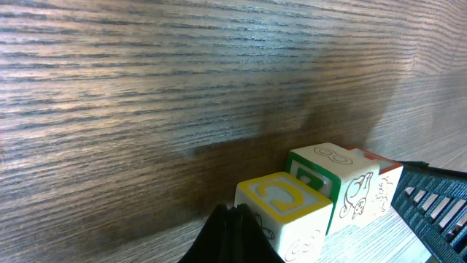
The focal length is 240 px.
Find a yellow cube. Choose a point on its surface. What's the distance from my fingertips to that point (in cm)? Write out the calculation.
Where the fingertips would meet: at (232, 216), depth ~ 9.5 cm
Yellow cube: at (284, 212), depth ~ 8.3 cm
Forward = object depth - fingertip depth = 8.3 - 9.5 = -1.2 cm
Right of the fingertips ~ 1.8 cm
Down from the fingertips ~ -0.6 cm
Distance = sqrt(forward**2 + right**2 + down**2) = sqrt((-1.2)**2 + 1.8**2 + (-0.6)**2) = 2.2 cm
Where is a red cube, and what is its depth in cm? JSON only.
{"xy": [380, 179], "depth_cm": 11.2}
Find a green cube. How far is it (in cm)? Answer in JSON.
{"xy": [329, 172], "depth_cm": 9.7}
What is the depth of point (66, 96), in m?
0.061
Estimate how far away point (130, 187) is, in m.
0.079
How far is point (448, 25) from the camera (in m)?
0.177
